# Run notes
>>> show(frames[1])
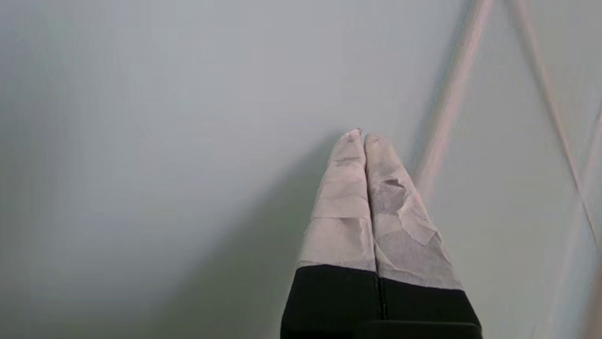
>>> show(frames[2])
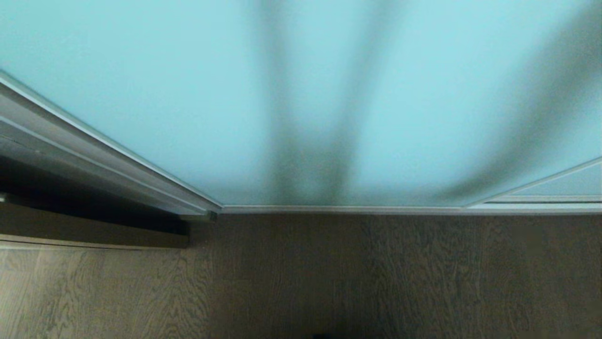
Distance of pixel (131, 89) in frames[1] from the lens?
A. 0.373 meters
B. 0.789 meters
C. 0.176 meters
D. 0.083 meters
C
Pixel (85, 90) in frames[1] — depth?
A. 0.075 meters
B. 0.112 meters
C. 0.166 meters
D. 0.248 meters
C
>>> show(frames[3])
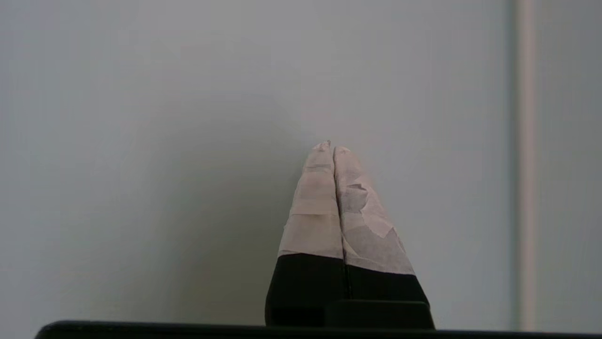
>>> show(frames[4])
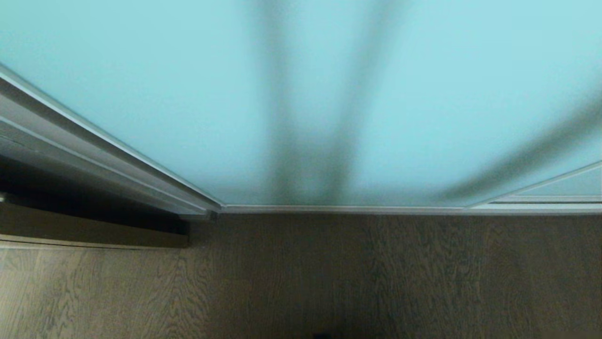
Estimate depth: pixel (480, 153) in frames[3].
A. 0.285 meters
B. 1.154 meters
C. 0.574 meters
A
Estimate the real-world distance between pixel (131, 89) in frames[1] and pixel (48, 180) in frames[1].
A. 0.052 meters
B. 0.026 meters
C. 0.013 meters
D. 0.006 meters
A
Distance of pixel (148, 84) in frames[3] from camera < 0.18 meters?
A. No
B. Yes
A
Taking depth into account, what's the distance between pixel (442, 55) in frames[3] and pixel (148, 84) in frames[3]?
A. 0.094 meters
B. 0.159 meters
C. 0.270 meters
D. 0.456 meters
C
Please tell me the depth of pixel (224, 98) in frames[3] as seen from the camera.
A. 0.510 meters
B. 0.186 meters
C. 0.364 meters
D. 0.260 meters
D
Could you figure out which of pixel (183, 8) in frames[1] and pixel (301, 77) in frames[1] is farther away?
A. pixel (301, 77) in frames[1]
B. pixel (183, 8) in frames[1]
A
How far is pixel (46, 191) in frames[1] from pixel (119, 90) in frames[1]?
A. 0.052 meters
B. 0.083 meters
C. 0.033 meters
A
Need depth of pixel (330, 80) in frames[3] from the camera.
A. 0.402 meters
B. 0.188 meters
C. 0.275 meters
C
